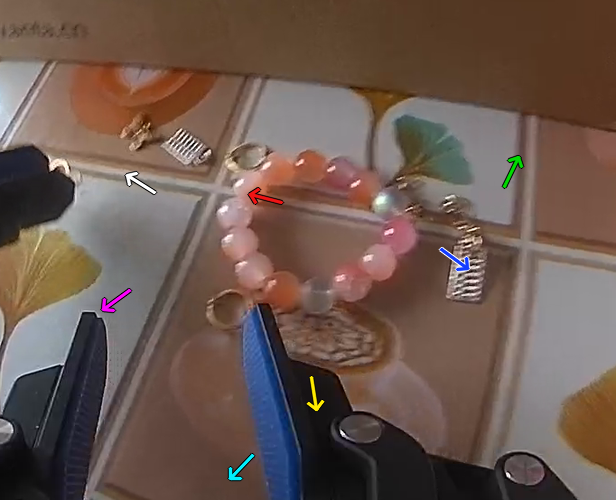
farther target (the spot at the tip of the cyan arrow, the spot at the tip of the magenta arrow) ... spot at the tip of the magenta arrow
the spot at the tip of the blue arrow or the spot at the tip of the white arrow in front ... spot at the tip of the blue arrow
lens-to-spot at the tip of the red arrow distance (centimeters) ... 16.5
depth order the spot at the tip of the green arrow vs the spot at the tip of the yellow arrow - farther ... spot at the tip of the green arrow
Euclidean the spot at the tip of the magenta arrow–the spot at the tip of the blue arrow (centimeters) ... 10.7
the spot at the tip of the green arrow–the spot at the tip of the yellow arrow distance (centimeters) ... 11.0
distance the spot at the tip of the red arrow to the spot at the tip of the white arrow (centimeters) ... 4.8
